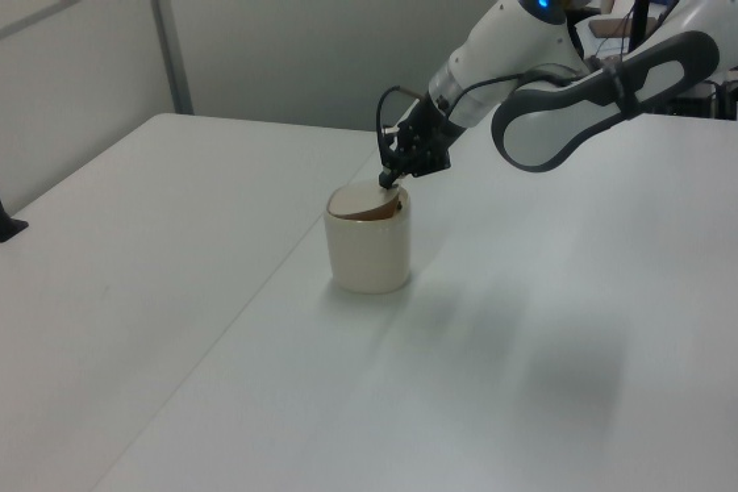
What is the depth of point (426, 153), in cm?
113.5
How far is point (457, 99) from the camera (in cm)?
102.6
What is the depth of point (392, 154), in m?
1.170
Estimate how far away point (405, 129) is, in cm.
110.7
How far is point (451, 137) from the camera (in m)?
1.087
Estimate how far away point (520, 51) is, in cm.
95.8
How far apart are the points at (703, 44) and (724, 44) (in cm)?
2.6
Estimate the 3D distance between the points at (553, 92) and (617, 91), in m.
0.074
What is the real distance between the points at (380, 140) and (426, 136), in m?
0.069
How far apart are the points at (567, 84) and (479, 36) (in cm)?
12.3
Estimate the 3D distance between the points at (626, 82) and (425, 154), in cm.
33.5
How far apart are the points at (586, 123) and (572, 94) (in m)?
0.036
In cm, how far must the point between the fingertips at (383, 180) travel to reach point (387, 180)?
1.8
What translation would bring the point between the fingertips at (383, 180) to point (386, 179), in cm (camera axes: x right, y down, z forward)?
0.4, 0.1, -2.0
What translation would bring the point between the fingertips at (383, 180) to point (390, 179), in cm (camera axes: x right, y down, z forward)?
0.9, 0.1, -1.9
